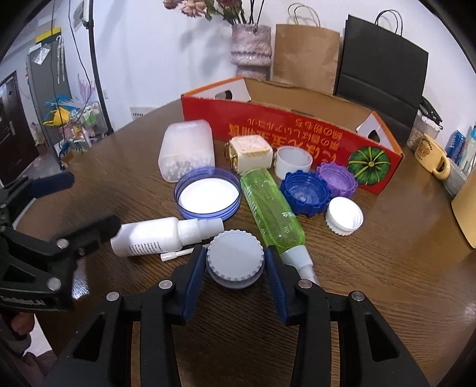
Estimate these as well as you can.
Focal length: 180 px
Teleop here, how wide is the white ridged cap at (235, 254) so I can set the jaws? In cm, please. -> It measures about 3.6 centimeters.
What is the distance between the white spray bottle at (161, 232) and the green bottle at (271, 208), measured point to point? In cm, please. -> Around 8.9 centimeters.
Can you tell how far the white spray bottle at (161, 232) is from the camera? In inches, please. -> It's roughly 5.1 inches from the lens.
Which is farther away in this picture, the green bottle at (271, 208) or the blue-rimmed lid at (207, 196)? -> It would be the blue-rimmed lid.
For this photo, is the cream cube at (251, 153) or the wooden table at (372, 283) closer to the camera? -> The wooden table.
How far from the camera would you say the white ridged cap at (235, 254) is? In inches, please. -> Around 4.4 inches.
